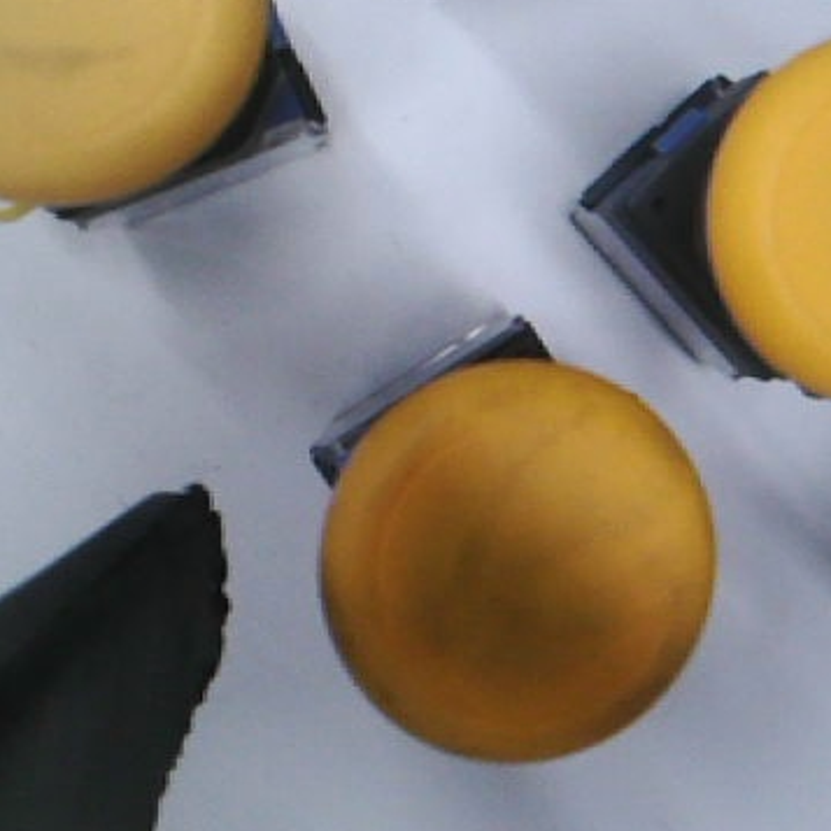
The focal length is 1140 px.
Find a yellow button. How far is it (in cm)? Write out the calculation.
Location: (517, 571)
Edge pixels: (517, 361), (517, 760)
Apparent span = 760 - 361 = 399 px
Physical span ≈ 3.8 cm
Distance from the camera = focal length * physical span / apparent span = 1140 * 3.8 / 399 = 10.9 cm
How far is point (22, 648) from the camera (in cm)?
8.1
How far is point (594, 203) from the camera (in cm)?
16.6
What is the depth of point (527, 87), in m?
0.18
